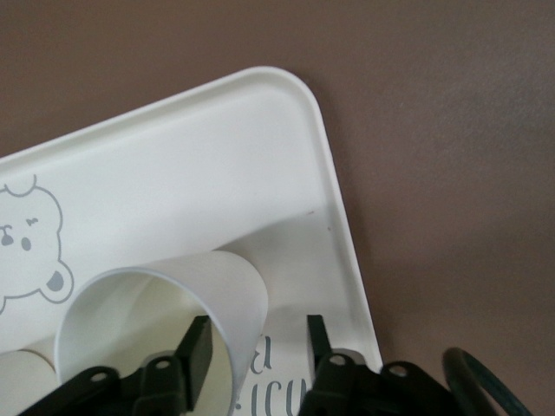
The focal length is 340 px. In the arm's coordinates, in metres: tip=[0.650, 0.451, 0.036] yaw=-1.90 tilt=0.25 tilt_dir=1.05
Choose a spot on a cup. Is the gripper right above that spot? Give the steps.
Cup: at (132, 314)
Going straight down, the gripper lands at: (257, 331)
Error right in the picture: about -0.068 m
Error up in the picture: about 0.004 m
Picture right, in the arm's axes = (cos(yaw), sin(yaw)) = (cos(-1.90), sin(-1.90)) = (-0.323, -0.946)
Picture up, in the arm's axes = (-sin(yaw), cos(yaw)) = (0.946, -0.323)
Move = error right * picture right + error up * picture up = -0.068 * (-0.323, -0.946) + 0.004 * (0.946, -0.323) = (0.026, 0.063) m
New position = tip + move = (0.650, 0.451) + (0.026, 0.063) = (0.676, 0.514) m
Distance to move = sqrt(0.026^2 + 0.063^2) = 0.068 m
Lined up (within 0.02 m)? 0.068 >= 0.02, so no
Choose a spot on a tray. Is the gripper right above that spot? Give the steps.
Tray: at (222, 165)
Going straight down, the gripper lands at: (257, 331)
Error right in the picture: about -0.032 m
Error up in the picture: about 0.083 m
Picture right, in the arm's axes = (cos(yaw), sin(yaw)) = (cos(-1.90), sin(-1.90)) = (-0.323, -0.946)
Picture up, in the arm's axes = (-sin(yaw), cos(yaw)) = (0.946, -0.323)
Move = error right * picture right + error up * picture up = -0.032 * (-0.323, -0.946) + 0.083 * (0.946, -0.323) = (0.089, 0.003) m
New position = tip + move = (0.650, 0.451) + (0.089, 0.003) = (0.739, 0.454) m
Distance to move = sqrt(0.089^2 + 0.003^2) = 0.089 m
Lined up (within 0.02 m)? 0.089 >= 0.02, so no
